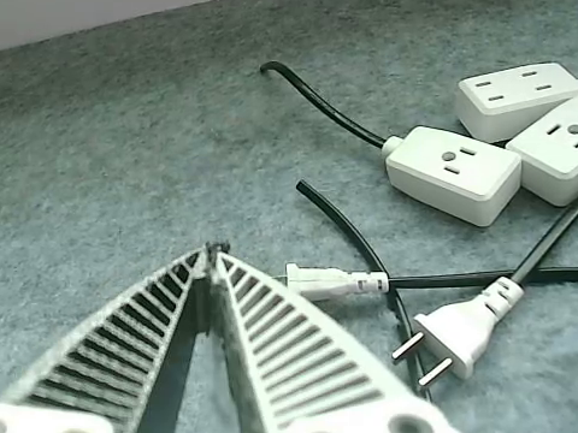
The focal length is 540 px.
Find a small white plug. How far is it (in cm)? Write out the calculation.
Position in the image: (316, 284)
Edge pixels: (286, 280), (388, 290)
Size in the image = sqrt((388 - 286)^2 + (290 - 280)^2) = 102 px
Actual size ≈ 3.9 cm
Depth = focal length * actual size / size in the image = 540 * 3.9 / 102 = 20.6 cm
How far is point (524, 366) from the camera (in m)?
0.182
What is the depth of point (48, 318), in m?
0.258
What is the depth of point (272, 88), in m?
0.336
